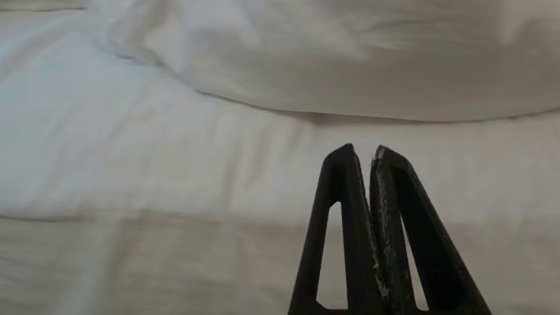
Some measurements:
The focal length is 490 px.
Distance of the spot at column 558, row 138 relative to the spot at column 388, row 50? Report lengths in meters. Digits only.
Answer:
0.15
Depth reading at the spot at column 96, row 252? Report lengths in meters. Digits only.
Answer:
0.38
From where the camera is, is the spot at column 388, row 50 the more distant one compared to the spot at column 152, row 198? Reply YES or NO.
Answer:
NO
does the spot at column 177, row 294 exceed 0.3 m in distance from the camera
Reply YES or NO.
Answer:
YES
What's the depth of the spot at column 558, row 138 in this frame? Report lengths in meters. Digits only.
Answer:
0.34
Distance to the spot at column 203, row 299 exceeds distance to the spot at column 403, row 40 by how much? Report lengths in meters. Digits only.
Answer:
0.09
how far is it the spot at column 177, row 294 to the spot at column 152, row 198
Report lengths in meters. Digits only.
Answer:
0.08
